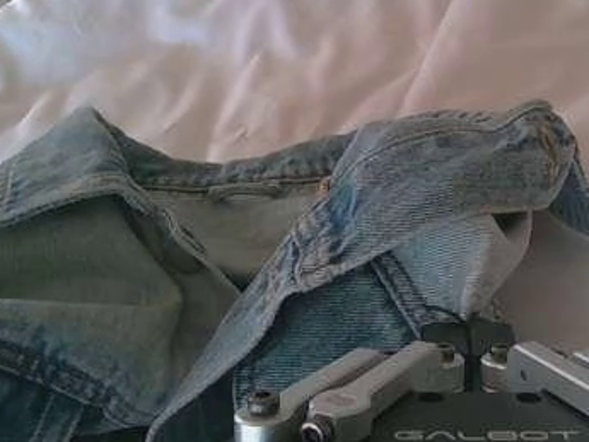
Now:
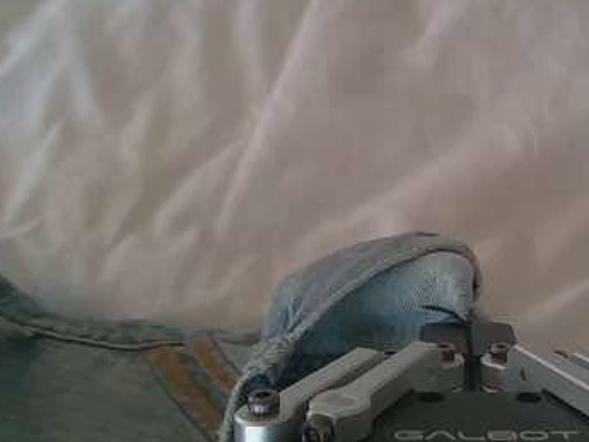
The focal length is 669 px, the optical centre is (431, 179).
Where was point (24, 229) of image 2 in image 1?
[232, 138]
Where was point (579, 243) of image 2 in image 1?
out of view
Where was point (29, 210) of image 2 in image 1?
[237, 123]
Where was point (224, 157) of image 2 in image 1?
[395, 86]
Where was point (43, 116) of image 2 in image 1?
[247, 46]
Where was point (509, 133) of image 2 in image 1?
out of view
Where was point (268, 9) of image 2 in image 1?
out of view
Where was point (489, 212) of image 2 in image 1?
out of view
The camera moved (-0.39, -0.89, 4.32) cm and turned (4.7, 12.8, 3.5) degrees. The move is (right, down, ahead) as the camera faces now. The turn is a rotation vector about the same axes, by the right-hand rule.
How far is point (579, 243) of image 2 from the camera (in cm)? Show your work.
In image 1: out of view, so can't triangulate
Depth by eye ≈ 35.6 cm
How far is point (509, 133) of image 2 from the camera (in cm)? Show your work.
In image 1: out of view, so can't triangulate
Depth by eye ≈ 40.6 cm
